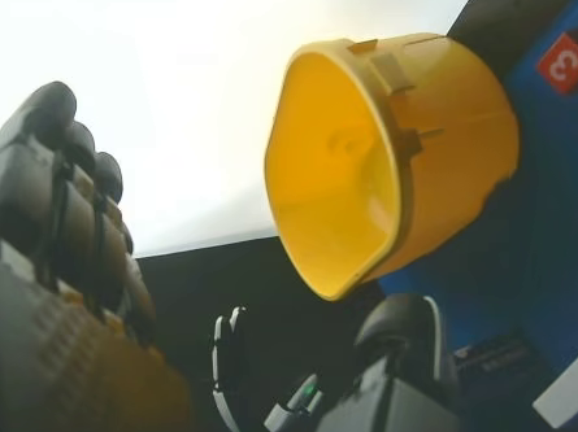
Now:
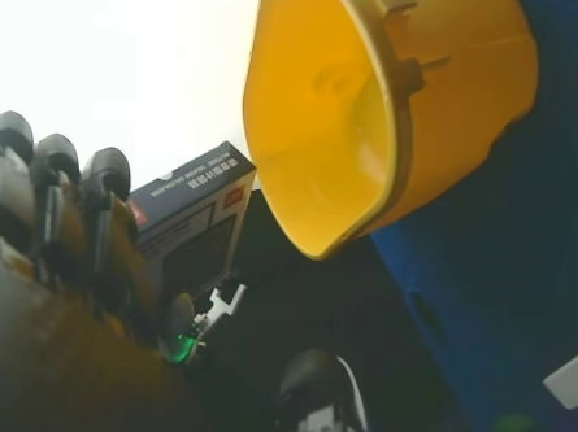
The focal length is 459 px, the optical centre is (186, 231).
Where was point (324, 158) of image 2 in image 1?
[337, 210]
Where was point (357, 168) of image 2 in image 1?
[367, 219]
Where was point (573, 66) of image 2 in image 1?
[546, 138]
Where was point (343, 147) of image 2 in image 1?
[355, 200]
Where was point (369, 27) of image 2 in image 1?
[376, 102]
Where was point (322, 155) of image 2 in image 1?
[336, 207]
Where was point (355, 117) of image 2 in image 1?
[365, 174]
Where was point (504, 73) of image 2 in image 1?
[490, 141]
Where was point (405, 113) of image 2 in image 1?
[407, 172]
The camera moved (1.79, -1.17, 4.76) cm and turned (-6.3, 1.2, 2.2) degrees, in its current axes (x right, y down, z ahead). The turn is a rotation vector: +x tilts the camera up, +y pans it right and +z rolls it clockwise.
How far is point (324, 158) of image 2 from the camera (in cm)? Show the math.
Same point in image 1: (337, 210)
Lens distortion: small
Corrected for the turn = (337, 210) rotated by (6.3, -1.2, -2.2) degrees = (326, 154)
Disparity in y = 154 - 158 = -4 px, too small to triangulate
Estimated depth ≈ 43.0 cm
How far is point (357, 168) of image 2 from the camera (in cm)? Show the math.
Same point in image 1: (367, 219)
Lens distortion: small
Corrected for the turn = (367, 219) rotated by (6.3, -1.2, -2.2) degrees = (356, 162)
Disparity in y = 162 - 168 = -6 px, too small to triangulate
Estimated depth ≈ 41.6 cm
